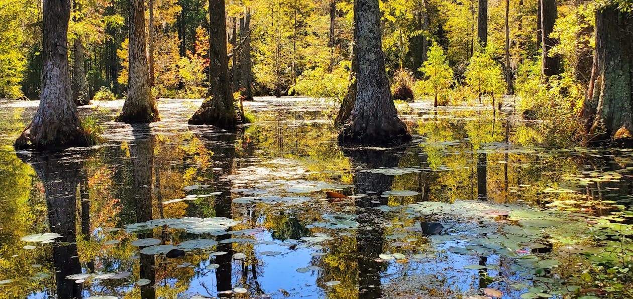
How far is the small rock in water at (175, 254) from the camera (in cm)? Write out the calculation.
Opposite edges: (165, 254), (185, 253)
Real size ≈ 16.0 cm
Apparent size = √((185 - 165)² + (254 - 253)²) = 20 px
Focal length ≈ 510 px
Distance = focal length · real size / apparent size = 510 · 16.0 / 20 = 408.0 cm
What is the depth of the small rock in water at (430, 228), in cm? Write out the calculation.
Opposite edges: (420, 228), (444, 227)
Real size ≈ 20.8 cm
Apparent size = √((444 - 420)² + (228 - 227)²) = 24 px
Distance = focal length · real size / apparent size = 510 · 20.8 / 24 = 442.0 cm
